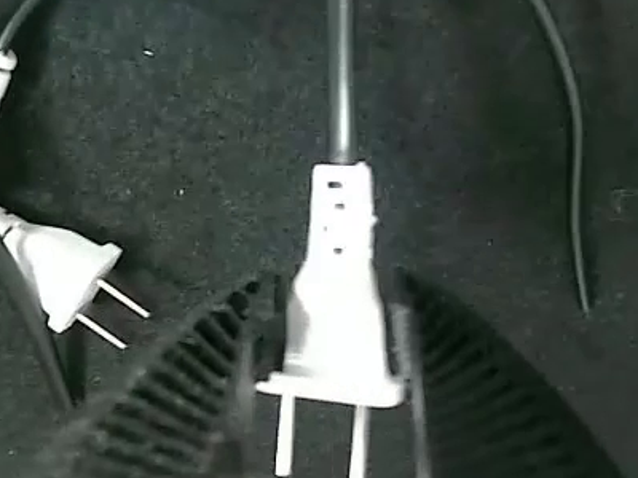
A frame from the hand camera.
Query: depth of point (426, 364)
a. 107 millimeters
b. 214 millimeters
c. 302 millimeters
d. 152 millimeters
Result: a. 107 millimeters
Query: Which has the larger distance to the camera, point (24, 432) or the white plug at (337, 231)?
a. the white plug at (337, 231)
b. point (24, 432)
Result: b. point (24, 432)
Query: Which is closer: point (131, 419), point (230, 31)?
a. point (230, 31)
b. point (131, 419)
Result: b. point (131, 419)
